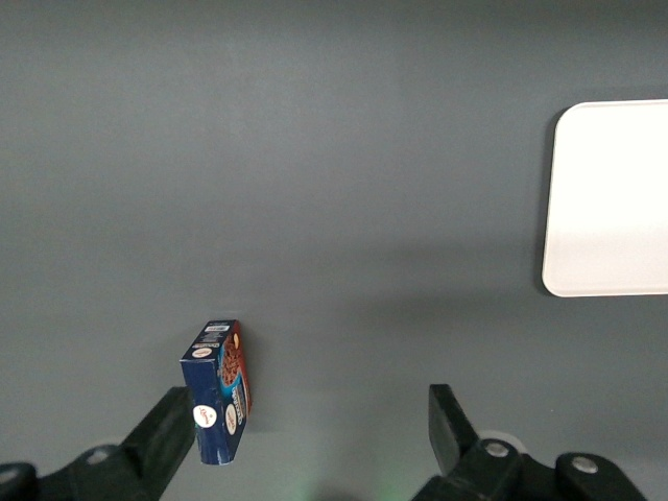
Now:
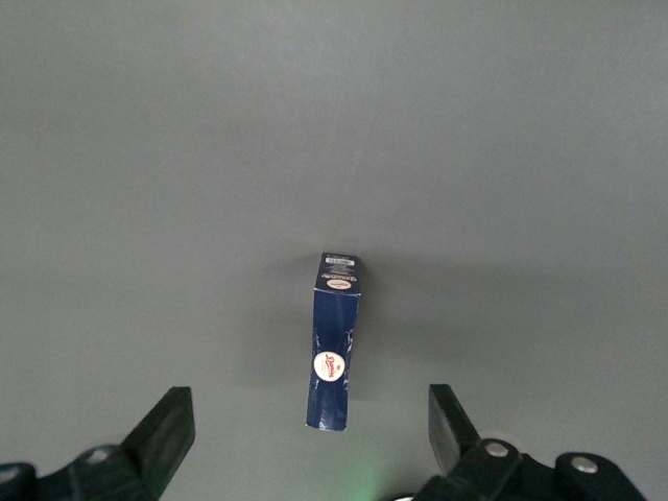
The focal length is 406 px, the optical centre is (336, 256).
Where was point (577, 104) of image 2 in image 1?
[363, 197]
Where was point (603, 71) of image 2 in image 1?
[374, 172]
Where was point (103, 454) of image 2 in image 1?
on the gripper
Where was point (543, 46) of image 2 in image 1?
[325, 163]
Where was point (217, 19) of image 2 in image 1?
[92, 181]
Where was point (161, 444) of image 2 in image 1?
on the gripper
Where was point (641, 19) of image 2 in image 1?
[388, 136]
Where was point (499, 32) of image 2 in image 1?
[291, 159]
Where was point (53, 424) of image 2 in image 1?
hidden
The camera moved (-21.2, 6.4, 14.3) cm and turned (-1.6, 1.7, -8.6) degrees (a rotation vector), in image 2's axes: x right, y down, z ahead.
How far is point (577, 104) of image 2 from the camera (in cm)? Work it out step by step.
Match in image 1: (363, 197)
Lens distortion: small
Without the rotation = (363, 197) rotated by (1.6, -1.7, 8.6) degrees = (360, 189)
Shift in x = 360 - 577 = -217 px
Pixels from centre = 360 - 336 = 24 px
Depth = (focal length * move right - pixels from centre * move ahead) / shift = (406 * (-21.2) - 24 * 14.3) / (-217) = (-8607.2 - 343.2) / (-217) = -8950.4 / (-217) = 41.2 cm
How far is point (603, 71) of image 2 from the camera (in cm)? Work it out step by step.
Match in image 1: (374, 172)
Lens distortion: small
Without the rotation = (374, 172) rotated by (1.6, -1.7, 8.6) degrees = (375, 166)
Shift in x = 375 - 603 = -228 px
Pixels from centre = 375 - 336 = 39 px
Depth = (focal length * move right - pixels from centre * move ahead) / shift = (406 * (-21.2) - 39 * 14.3) / (-228) = (-8607.2 - 557.7) / (-228) = -9164.9 / (-228) = 40.2 cm
